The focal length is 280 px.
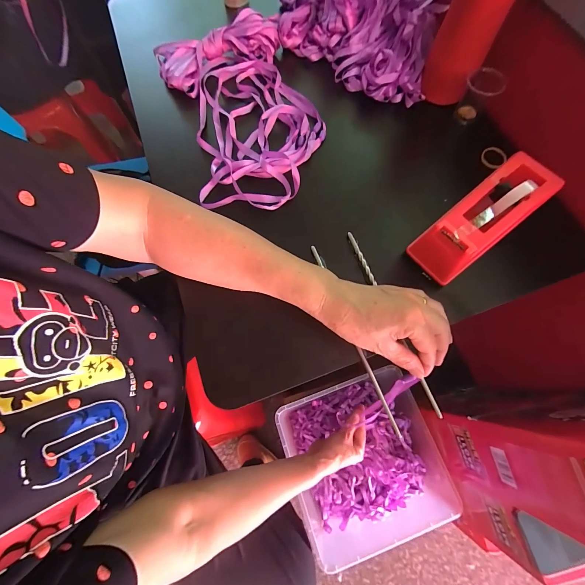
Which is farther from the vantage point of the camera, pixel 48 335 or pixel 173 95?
pixel 173 95

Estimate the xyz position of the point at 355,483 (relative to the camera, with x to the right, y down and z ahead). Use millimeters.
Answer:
(134, 409, 590)

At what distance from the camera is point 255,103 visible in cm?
43.0

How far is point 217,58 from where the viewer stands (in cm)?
46.6

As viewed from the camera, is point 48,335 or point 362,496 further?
point 362,496

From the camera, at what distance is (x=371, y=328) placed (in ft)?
0.832

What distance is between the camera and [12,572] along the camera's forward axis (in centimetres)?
16.3

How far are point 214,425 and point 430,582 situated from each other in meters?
0.862

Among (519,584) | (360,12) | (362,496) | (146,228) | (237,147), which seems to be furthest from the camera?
(519,584)

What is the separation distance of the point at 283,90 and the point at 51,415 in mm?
507

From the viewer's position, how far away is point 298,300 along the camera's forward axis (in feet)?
0.897

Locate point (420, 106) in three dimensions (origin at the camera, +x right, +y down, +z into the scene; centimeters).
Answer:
(20.0, -29.0, 43.2)

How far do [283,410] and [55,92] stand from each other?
4.847 ft

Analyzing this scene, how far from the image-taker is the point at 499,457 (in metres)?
0.377

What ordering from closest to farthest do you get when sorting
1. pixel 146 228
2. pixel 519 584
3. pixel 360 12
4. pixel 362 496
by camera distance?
pixel 146 228 < pixel 360 12 < pixel 362 496 < pixel 519 584

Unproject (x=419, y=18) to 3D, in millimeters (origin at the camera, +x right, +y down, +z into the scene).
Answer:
(187, -402, 406)

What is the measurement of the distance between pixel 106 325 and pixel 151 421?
0.490 ft

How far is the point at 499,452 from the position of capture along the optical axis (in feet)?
1.245

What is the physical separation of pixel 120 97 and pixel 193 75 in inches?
36.61

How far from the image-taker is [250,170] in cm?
37.6

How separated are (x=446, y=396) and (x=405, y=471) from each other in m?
0.237

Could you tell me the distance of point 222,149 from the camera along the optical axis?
0.399 metres
